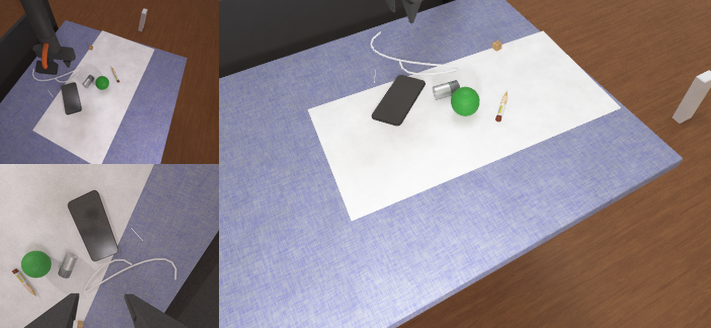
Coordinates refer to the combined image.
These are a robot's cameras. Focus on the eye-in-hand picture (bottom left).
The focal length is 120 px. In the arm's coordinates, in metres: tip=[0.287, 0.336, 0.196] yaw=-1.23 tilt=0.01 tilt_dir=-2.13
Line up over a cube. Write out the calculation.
Cube: pixel (80, 325)
Where the gripper would land: (96, 248)
Error right in the picture ≈ -0.044 m
Error up in the picture ≈ -0.254 m
Picture right, in the arm's axes = (cos(yaw), sin(yaw)) = (cos(-1.23), sin(-1.23)) = (0.334, -0.942)
Picture up, in the arm's axes = (-sin(yaw), cos(yaw)) = (0.942, 0.334)
Move = error right × picture right + error up × picture up = -0.044 × (0.334, -0.942) + (-0.254) × (0.942, 0.334) = (-0.254, -0.043) m
Goal = tip + move = (0.287, 0.336) + (-0.254, -0.043) = (0.033, 0.293) m
Distance to move = √((-0.254)² + (-0.043)²) = 0.258 m
Lined up to begin with (within 0.02 m)? 0.258 ≥ 0.02, so no
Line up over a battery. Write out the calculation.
Battery: pixel (67, 265)
Where the gripper would land: (96, 248)
Error right in the picture ≈ -0.070 m
Error up in the picture ≈ -0.039 m
Picture right, in the arm's axes = (cos(yaw), sin(yaw)) = (cos(-1.23), sin(-1.23)) = (0.334, -0.942)
Picture up, in the arm's axes = (-sin(yaw), cos(yaw)) = (0.942, 0.334)
Move = error right × picture right + error up × picture up = -0.070 × (0.334, -0.942) + (-0.039) × (0.942, 0.334) = (-0.060, 0.053) m
Goal = tip + move = (0.287, 0.336) + (-0.060, 0.053) = (0.227, 0.389) m
Distance to move = √((-0.060)² + 0.053²) = 0.080 m
Lined up to begin with (within 0.02 m)? 0.080 ≥ 0.02, so no
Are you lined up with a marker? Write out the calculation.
Marker: pixel (23, 281)
Where the gripper would land: (96, 248)
Error right in the picture ≈ -0.198 m
Error up in the picture ≈ -0.098 m
Picture right, in the arm's axes = (cos(yaw), sin(yaw)) = (cos(-1.23), sin(-1.23)) = (0.334, -0.942)
Picture up, in the arm's axes = (-sin(yaw), cos(yaw)) = (0.942, 0.334)
Move = error right × picture right + error up × picture up = -0.198 × (0.334, -0.942) + (-0.098) × (0.942, 0.334) = (-0.158, 0.154) m
Goal = tip + move = (0.287, 0.336) + (-0.158, 0.154) = (0.129, 0.490) m
Distance to move = √((-0.158)² + 0.154²) = 0.221 m
Lined up (within 0.02 m)? 0.221 ≥ 0.02, so no
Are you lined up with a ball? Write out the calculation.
Ball: pixel (36, 264)
Where the gripper would land: (96, 248)
Error right in the picture ≈ -0.132 m
Error up in the picture ≈ -0.024 m
Picture right, in the arm's axes = (cos(yaw), sin(yaw)) = (cos(-1.23), sin(-1.23)) = (0.334, -0.942)
Picture up, in the arm's axes = (-sin(yaw), cos(yaw)) = (0.942, 0.334)
Move = error right × picture right + error up × picture up = -0.132 × (0.334, -0.942) + (-0.024) × (0.942, 0.334) = (-0.067, 0.116) m
Goal = tip + move = (0.287, 0.336) + (-0.067, 0.116) = (0.220, 0.452) m
Distance to move = √((-0.067)² + 0.116²) = 0.134 m
Lined up (within 0.02 m)? 0.134 ≥ 0.02, so no
